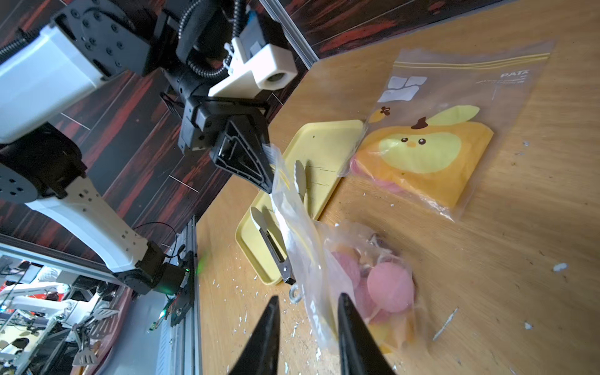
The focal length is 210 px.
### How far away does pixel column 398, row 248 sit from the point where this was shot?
8.9 inches

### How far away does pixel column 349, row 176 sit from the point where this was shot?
13.2 inches

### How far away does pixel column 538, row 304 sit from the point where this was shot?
5.6 inches

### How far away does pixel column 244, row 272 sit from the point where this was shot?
15.7 inches

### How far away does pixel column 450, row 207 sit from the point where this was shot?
8.0 inches

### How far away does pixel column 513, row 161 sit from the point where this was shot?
7.6 inches

